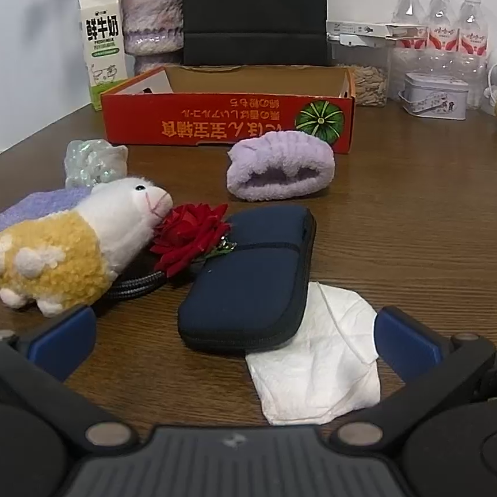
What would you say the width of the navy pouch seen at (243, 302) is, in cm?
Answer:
6.8 cm
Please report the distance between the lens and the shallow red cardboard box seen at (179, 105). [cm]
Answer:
51.4 cm
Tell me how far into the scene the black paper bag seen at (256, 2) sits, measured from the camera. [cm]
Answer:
66.1 cm
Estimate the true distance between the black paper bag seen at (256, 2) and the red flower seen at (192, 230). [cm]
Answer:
53.3 cm
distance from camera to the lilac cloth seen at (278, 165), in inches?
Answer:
14.7 in
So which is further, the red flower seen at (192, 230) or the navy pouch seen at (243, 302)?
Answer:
the red flower
